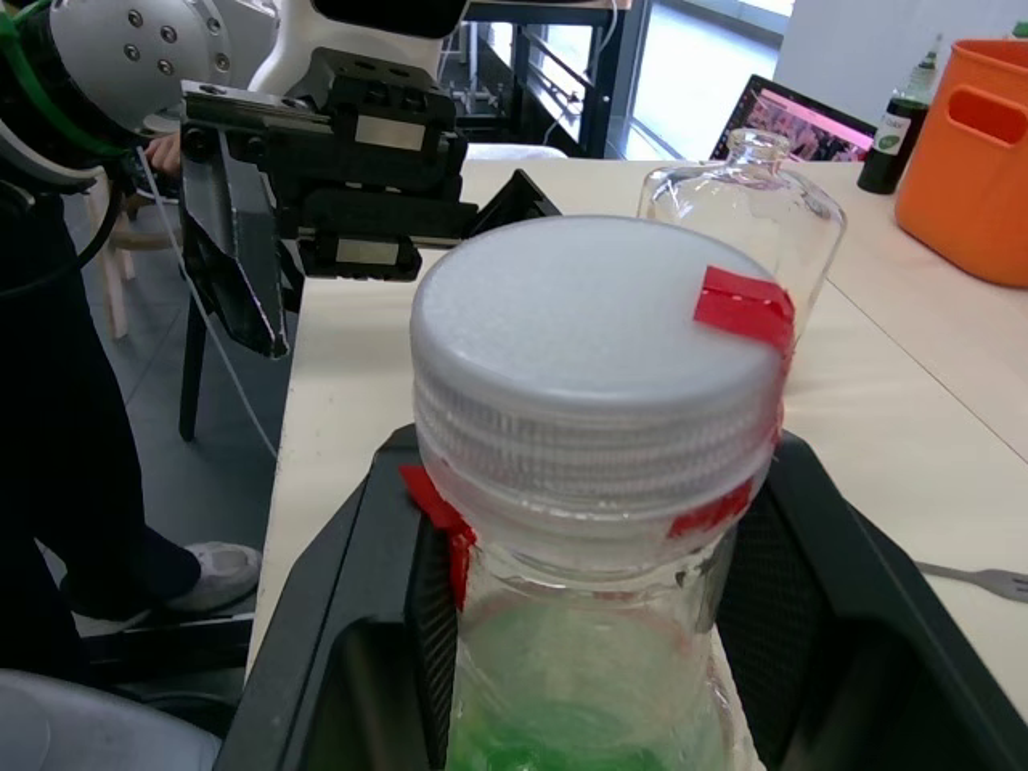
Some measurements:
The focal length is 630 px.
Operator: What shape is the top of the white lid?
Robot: Round, like a disc
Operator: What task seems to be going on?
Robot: A robot gripper seems to be holding or handling a clear, lidded bottle at a table.
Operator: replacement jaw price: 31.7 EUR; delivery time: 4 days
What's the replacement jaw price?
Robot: 31.7 EUR
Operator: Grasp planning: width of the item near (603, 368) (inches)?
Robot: 1.4 inches.
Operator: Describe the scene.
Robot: A black gripper is around a clear bottle with a whitish lid and some green contents, beside a pale table. Another robot arm with a dark gripper is at the upper left, and a clear glass bottle, a dark bottle, an orange bin and a screen are further back. A person's leg and shoe are visible on the left.
